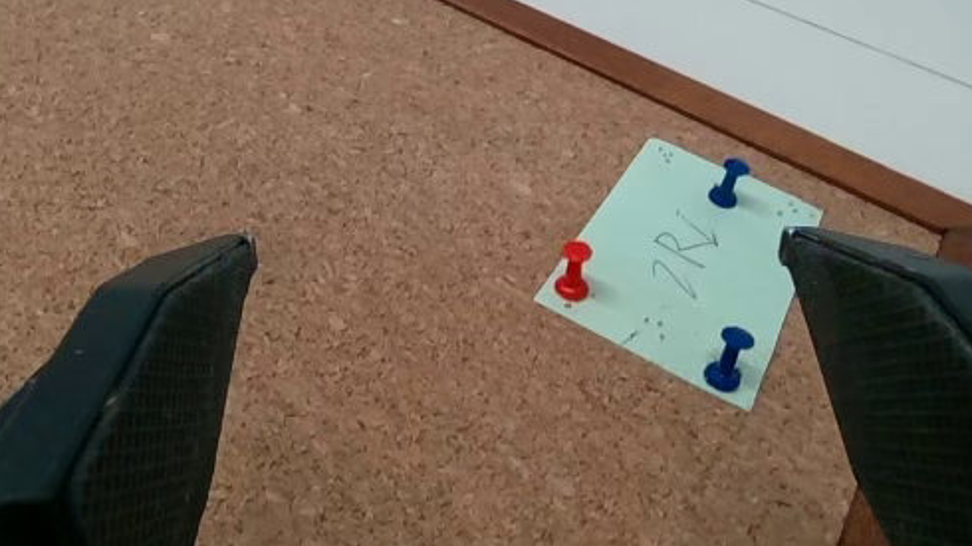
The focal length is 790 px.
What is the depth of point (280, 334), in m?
0.159
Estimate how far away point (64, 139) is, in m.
0.194
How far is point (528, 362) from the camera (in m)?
0.161
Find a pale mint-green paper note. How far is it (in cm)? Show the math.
Position in the image: (679, 274)
Edges: (598, 210), (786, 309)
Apparent size = sqrt((786 - 598)^2 + (309 - 210)^2) = 212 px
Actual size: about 4.9 cm
Depth = focal length * actual size / apparent size = 790 * 4.9 / 212 = 18.3 cm
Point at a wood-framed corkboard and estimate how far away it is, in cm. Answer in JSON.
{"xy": [217, 207], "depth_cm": 18.3}
